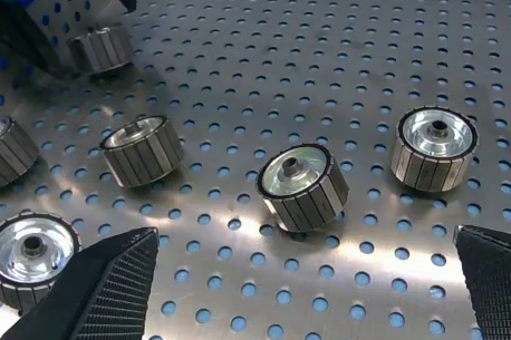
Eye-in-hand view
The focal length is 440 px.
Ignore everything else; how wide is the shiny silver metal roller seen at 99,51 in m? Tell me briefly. About 0.027 m across.
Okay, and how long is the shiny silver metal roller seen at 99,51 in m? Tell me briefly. I'd say 0.041 m.
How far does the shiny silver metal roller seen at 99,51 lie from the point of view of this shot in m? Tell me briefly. It's 0.296 m away.
